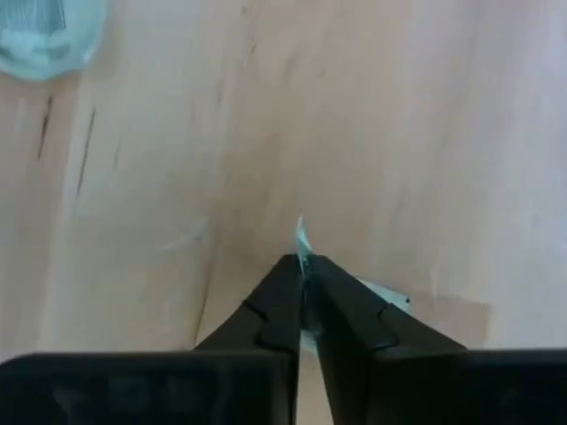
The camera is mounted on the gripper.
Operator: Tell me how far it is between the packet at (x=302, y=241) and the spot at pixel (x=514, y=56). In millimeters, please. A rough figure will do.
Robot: 85
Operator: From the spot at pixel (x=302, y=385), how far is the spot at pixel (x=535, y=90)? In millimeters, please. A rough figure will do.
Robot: 115
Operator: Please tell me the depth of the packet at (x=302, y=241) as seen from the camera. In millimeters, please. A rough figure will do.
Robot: 114
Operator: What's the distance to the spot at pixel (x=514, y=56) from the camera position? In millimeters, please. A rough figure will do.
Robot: 117
